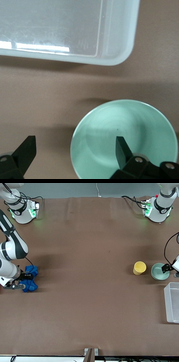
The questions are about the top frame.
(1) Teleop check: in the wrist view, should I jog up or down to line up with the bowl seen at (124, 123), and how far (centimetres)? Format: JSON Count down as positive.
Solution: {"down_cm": -1.6}
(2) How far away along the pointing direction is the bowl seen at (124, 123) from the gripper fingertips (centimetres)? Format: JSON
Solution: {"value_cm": 3.4}
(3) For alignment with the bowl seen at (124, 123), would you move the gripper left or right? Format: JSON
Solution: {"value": "right"}
